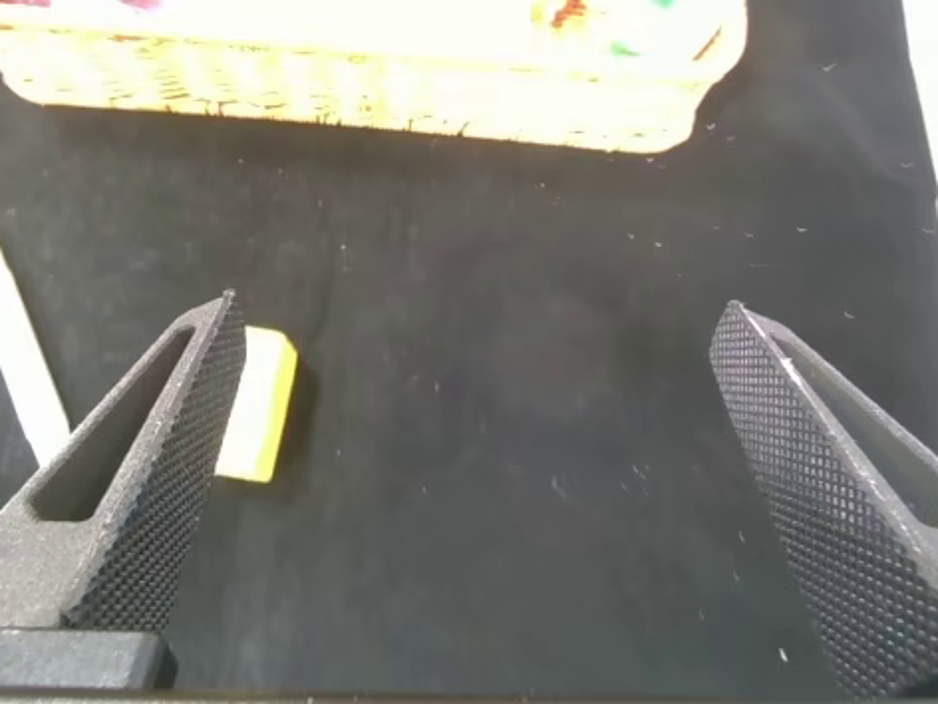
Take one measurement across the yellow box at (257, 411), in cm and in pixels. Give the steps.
Actual size: about 7.0 cm
Opposite edges: (243, 480), (275, 331)
Apparent size = sqrt((275 - 243)^2 + (480 - 331)^2) = 152 px
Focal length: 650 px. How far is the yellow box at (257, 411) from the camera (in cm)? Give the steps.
Distance from the camera = focal length * actual size / apparent size = 650 * 7.0 / 152 = 29.9 cm
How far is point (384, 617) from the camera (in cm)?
29.7
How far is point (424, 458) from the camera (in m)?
0.317
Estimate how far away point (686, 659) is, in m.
0.292
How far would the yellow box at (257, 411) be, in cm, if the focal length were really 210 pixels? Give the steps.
Distance from the camera = focal length * actual size / apparent size = 210 * 7.0 / 152 = 9.7 cm
